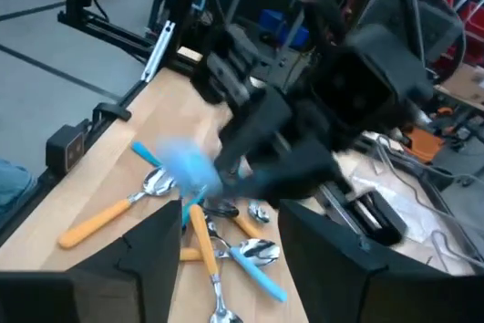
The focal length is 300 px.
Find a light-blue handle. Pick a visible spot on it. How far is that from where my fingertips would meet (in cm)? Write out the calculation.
Where the fingertips would meet: pixel (229, 210), depth ≈ 10.9 cm
Light-blue handle: pixel (265, 282), depth ≈ 35.4 cm
Forward = object depth − fingertip depth = 35.4 − 10.9 = 24.5 cm
Right of the fingertips ≈ 6.8 cm
Down from the fingertips ≈ 12.9 cm
Straight-line distance = √(forward² + right² + down²) = √(24.5² + 6.8² + 12.9²) = 28.5 cm
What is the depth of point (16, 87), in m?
1.757
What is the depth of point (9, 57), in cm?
194.7
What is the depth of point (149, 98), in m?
0.598
